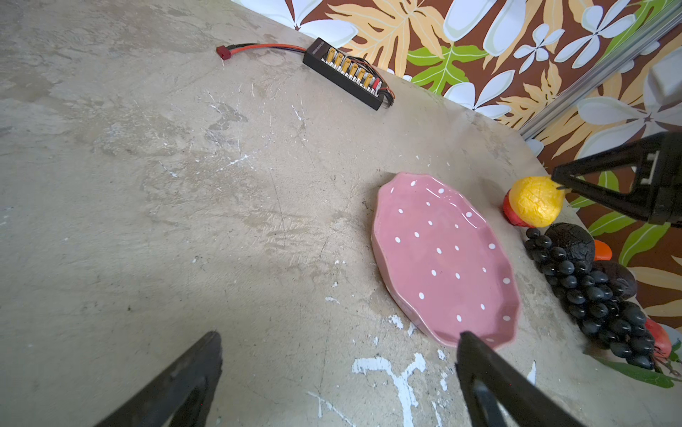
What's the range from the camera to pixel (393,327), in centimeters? About 21.3 centimeters.
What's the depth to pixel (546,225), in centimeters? About 27.6 centimeters.
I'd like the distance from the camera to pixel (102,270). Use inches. About 5.8 inches.
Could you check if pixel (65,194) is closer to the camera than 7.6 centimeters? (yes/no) No.
